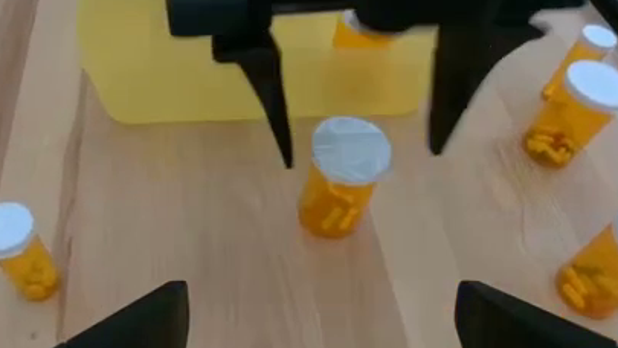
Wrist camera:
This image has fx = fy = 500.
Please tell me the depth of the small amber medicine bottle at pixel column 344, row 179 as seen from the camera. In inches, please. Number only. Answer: 10.2
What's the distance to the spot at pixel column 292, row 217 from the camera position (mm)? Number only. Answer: 316
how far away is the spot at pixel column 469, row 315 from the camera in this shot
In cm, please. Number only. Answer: 10.0
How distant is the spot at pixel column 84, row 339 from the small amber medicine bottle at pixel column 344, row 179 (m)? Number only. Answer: 0.196
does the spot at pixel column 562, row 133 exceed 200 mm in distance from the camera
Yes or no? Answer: yes
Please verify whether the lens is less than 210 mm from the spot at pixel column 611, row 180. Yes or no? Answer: no
